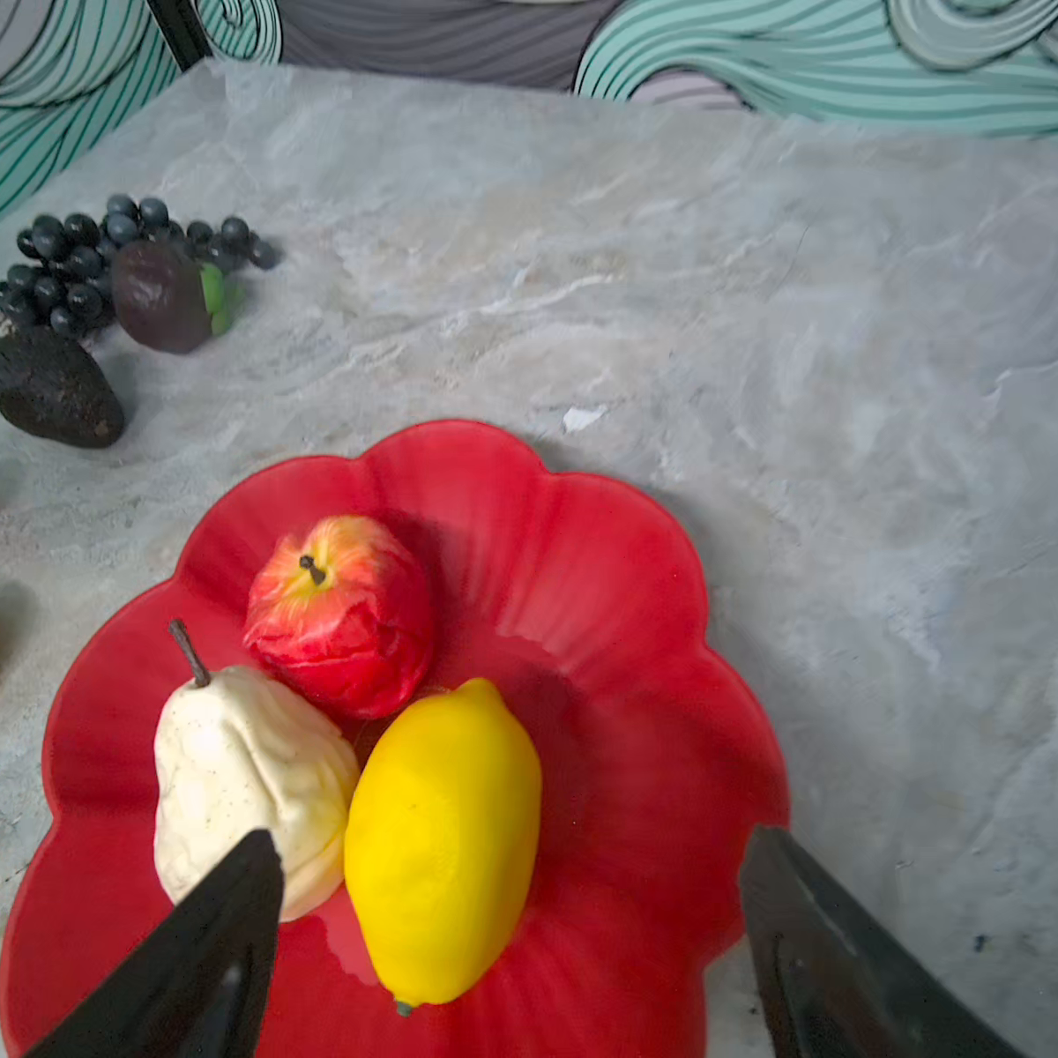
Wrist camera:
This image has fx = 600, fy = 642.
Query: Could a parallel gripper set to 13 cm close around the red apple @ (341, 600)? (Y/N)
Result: Y.
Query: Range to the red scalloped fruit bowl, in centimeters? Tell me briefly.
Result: 25.2 cm from the camera.
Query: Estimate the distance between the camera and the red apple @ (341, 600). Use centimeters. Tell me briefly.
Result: Around 20.5 cm.
